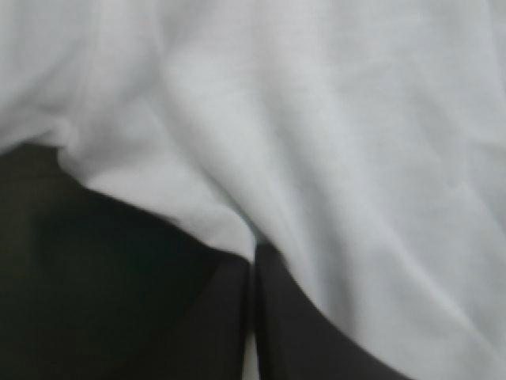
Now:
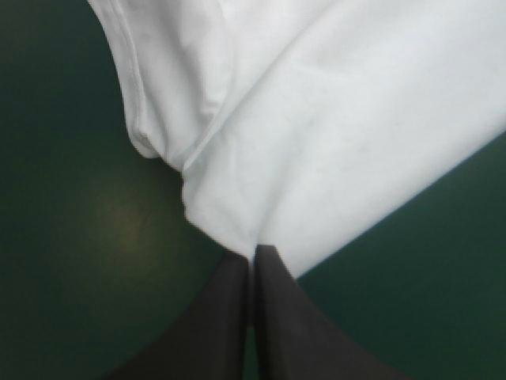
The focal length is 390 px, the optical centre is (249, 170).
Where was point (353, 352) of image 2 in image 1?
on the gripper
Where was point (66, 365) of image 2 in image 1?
out of view
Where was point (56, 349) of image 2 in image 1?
out of view
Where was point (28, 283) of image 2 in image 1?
out of view
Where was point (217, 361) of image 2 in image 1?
on the gripper
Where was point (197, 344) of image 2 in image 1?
on the gripper
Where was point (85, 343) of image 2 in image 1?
out of view
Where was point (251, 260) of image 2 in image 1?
on the gripper
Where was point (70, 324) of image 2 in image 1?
out of view
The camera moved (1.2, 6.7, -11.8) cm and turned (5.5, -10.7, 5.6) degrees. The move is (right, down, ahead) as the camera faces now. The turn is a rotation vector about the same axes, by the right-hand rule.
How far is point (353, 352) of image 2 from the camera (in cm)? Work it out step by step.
In image 1: it moves with the camera, so can't triangulate
Depth by eye ≈ 6.6 cm
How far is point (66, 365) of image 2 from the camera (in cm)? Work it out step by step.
In image 1: out of view, so can't triangulate
Depth by eye ≈ 25.8 cm
